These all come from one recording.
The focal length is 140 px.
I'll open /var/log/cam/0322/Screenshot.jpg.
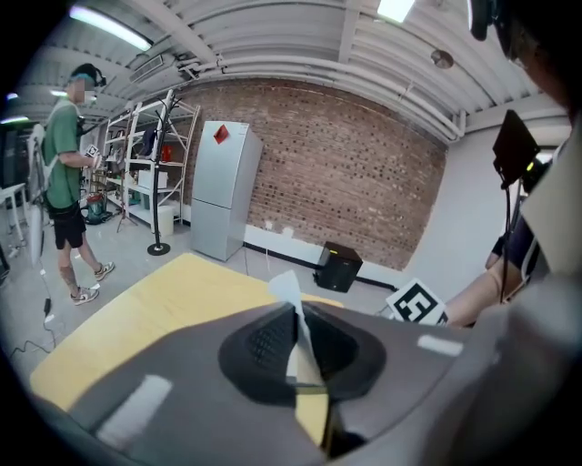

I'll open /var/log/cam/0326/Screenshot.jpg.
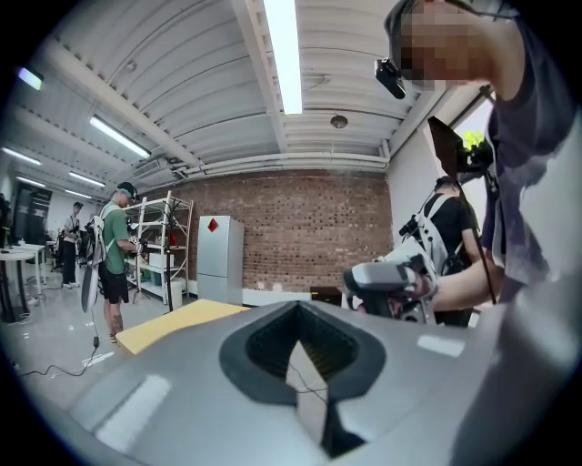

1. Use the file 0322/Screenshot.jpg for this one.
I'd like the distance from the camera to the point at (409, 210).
It's about 1.66 m away.
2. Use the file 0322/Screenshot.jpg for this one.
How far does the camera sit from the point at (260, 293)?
I'd say 0.39 m.
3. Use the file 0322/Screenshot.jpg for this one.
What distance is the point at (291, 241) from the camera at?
I'd estimate 1.99 m.
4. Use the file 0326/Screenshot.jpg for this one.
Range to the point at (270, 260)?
2.30 m from the camera.
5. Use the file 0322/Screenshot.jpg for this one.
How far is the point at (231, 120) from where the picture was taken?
About 1.55 m from the camera.
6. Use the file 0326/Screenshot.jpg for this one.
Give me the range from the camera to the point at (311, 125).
Close to 1.77 m.
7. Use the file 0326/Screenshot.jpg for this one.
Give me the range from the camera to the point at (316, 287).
The depth is 2.13 m.
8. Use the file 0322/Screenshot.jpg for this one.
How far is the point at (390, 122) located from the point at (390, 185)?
approx 0.90 m
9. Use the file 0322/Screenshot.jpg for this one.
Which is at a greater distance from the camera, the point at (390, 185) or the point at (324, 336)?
The more distant is the point at (390, 185).
